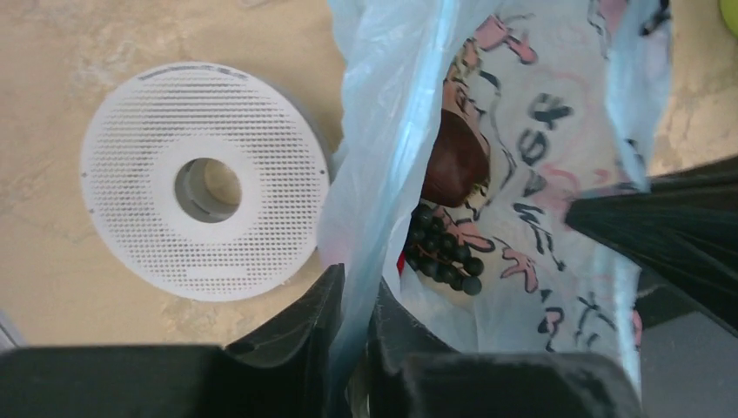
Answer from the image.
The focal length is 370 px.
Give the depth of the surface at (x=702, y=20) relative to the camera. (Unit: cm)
Around 35cm
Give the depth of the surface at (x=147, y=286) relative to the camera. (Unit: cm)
Around 39cm
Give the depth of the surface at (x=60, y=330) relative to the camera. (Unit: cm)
Around 40cm
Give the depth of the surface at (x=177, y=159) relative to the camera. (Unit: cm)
Around 30cm
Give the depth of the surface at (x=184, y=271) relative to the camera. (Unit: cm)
Around 32cm
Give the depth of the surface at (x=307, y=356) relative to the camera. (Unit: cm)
Around 7cm
